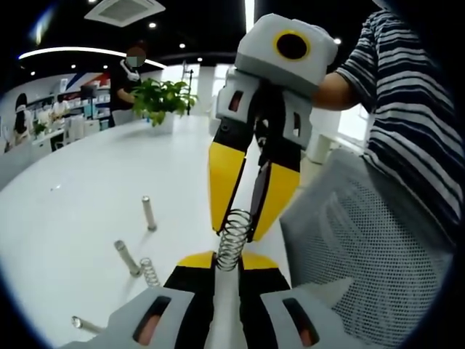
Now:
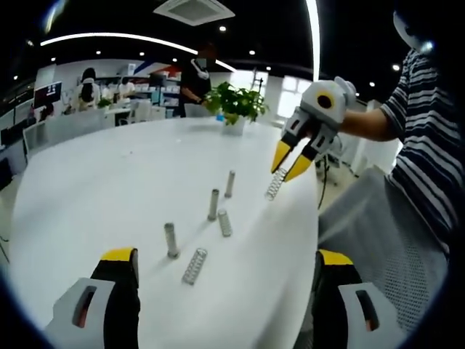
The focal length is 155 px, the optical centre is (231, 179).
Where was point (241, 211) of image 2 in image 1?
[173, 248]
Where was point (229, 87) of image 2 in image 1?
[152, 83]
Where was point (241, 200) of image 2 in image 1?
[171, 228]
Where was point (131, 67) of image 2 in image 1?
[64, 83]
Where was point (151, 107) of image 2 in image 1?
[84, 123]
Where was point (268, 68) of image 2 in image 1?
[199, 59]
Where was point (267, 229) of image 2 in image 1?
hidden
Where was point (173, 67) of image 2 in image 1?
[104, 75]
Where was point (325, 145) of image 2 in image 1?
moved
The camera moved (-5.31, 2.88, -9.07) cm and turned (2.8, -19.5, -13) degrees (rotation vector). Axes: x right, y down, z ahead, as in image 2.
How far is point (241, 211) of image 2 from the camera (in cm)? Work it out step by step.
Same point in image 1: (173, 248)
Lens distortion: too large to triangulate
Depth ~ 29.0 cm
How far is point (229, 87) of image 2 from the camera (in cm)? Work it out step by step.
Same point in image 1: (152, 83)
Lens distortion: too large to triangulate
Depth ~ 85.3 cm
